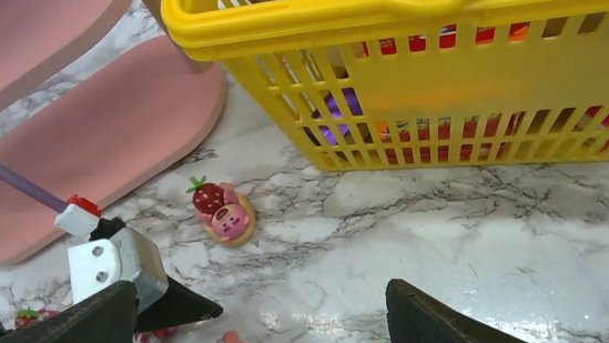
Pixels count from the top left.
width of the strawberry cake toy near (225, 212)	4.6 centimeters.
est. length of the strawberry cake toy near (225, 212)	8.1 centimeters.
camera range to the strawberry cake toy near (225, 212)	42.0 centimeters.
